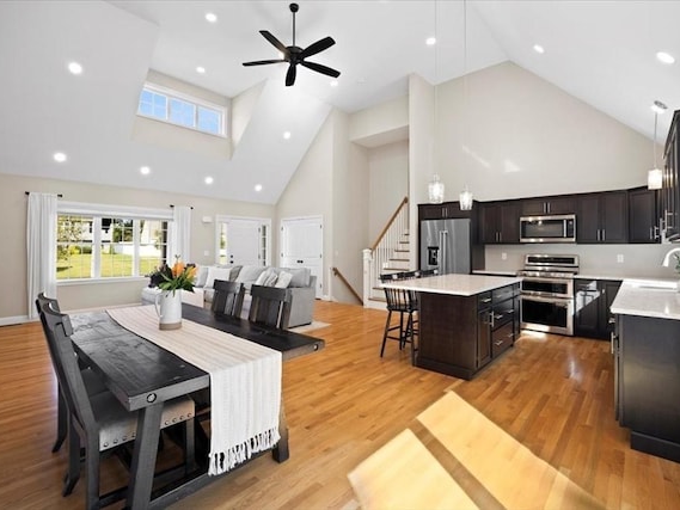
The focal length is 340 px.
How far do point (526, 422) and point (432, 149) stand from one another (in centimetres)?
583

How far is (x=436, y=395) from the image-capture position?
305 cm

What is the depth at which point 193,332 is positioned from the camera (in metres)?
2.12

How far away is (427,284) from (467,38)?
4.58 m

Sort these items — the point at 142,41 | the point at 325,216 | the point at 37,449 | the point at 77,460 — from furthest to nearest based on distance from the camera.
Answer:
the point at 325,216, the point at 142,41, the point at 37,449, the point at 77,460

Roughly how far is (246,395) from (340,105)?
26.1 ft

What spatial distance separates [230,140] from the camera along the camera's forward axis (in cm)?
787

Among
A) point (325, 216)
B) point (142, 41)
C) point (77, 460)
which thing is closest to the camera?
point (77, 460)

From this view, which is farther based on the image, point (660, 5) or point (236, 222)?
point (236, 222)

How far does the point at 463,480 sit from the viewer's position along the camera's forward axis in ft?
6.38

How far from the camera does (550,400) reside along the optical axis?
9.74 ft

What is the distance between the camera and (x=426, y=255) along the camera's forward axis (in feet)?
21.6

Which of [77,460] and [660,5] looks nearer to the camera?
[77,460]

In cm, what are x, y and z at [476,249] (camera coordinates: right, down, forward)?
(245, -11, 619)

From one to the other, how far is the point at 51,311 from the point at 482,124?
7136 mm

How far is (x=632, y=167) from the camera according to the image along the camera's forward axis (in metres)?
5.21

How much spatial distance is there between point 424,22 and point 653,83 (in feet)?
10.3

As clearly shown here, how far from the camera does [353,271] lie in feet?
28.7

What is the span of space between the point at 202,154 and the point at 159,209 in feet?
5.30

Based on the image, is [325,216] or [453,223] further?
[325,216]

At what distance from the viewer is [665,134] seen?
4.59 metres

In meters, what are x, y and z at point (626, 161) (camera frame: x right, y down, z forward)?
(4.32, -1.41, 5.25)

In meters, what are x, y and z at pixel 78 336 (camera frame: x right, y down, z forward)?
(-1.61, 0.50, 2.02)
